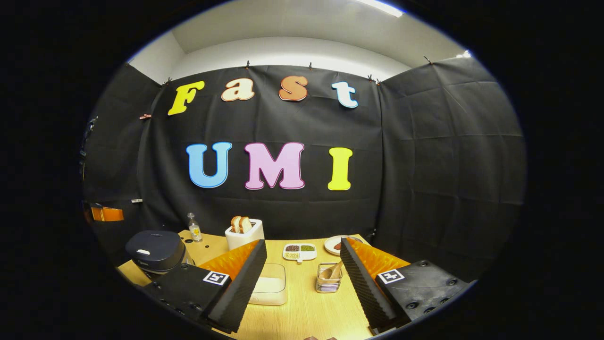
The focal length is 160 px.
1. What depth does the camera see the spot at pixel (408, 96) at? Reply in plain English.
The camera is separated from the spot at pixel (408, 96) by 83.4 cm.
2. What's the range from the camera to the spot at pixel (329, 116)? Reply in plain English.
The depth of the spot at pixel (329, 116) is 99.9 cm.
3. Can you estimate how far the spot at pixel (324, 274) is from the spot at pixel (379, 96)? Reply in plain English.
The segment joining the spot at pixel (379, 96) and the spot at pixel (324, 274) has a length of 155.1 cm.
